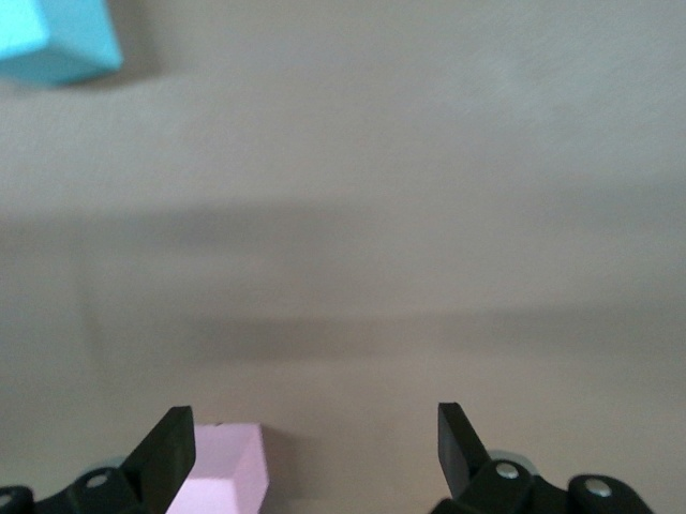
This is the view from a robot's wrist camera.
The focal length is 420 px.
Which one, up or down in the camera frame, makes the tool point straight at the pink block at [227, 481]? down
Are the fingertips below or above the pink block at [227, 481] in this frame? above
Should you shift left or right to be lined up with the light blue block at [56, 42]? left
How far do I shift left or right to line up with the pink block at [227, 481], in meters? 0.066 meters left
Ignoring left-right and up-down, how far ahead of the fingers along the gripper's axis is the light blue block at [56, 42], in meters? 0.075 meters
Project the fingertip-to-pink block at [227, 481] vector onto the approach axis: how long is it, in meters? 0.098 meters
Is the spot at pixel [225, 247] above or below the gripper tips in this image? above
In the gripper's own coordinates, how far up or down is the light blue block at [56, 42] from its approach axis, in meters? 0.167 meters up
